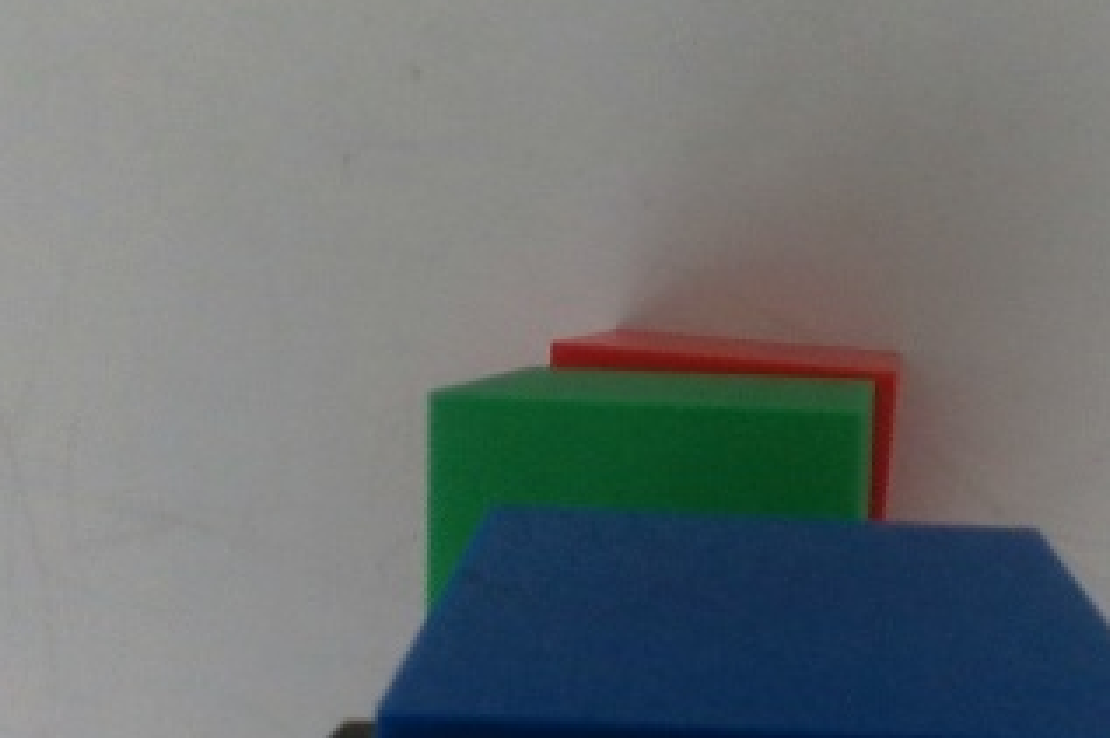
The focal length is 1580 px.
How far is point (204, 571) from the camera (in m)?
0.29
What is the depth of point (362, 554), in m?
0.28
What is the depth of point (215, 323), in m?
0.28
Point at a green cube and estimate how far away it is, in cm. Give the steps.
Position in the image: (551, 438)
Edge pixels: (429, 494), (869, 408)
Size in the image = sqrt((869 - 429)**2 + (494 - 408)**2) = 448 px
Real size ~ 5.5 cm
Distance = focal length * real size / size in the image = 1580 * 5.5 / 448 = 19.4 cm
